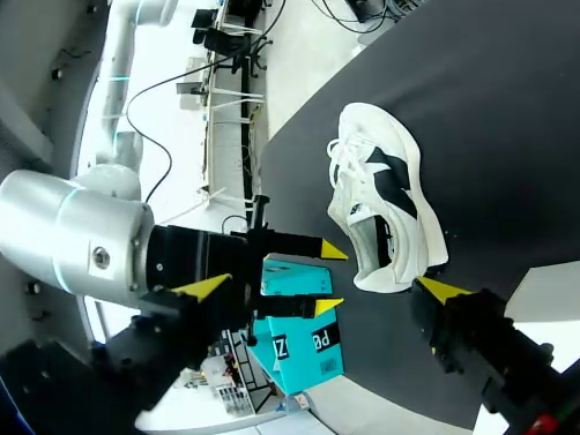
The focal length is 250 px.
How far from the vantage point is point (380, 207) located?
0.861ft

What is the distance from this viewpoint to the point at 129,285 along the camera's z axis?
149 mm

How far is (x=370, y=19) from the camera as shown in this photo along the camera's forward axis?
31.29 inches

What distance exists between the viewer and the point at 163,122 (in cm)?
301.9

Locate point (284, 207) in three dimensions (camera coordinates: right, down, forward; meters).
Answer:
(-0.015, -0.031, 0.718)

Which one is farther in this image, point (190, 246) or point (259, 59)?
point (259, 59)

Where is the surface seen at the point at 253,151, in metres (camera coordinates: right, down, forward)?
(-0.536, -0.937, 3.396)

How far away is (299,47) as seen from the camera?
6.774ft

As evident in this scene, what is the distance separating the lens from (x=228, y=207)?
3.322m

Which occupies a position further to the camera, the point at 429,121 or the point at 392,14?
the point at 392,14

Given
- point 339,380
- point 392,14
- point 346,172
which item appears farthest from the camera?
point 339,380

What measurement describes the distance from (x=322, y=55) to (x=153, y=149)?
8.342ft

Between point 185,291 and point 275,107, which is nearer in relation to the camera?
point 185,291

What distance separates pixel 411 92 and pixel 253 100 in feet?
10.379

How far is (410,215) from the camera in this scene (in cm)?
26.3

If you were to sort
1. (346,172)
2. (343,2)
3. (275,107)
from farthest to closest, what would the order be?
(275,107) > (343,2) > (346,172)

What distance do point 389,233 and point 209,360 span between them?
10.538 feet

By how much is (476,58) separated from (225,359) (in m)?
3.468

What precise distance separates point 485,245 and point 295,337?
401 millimetres

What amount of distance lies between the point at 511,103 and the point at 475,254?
0.189m

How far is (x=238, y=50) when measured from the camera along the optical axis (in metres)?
2.697

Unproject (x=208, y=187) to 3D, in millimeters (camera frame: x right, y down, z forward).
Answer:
(-905, -315, 2575)

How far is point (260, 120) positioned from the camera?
10.185 feet
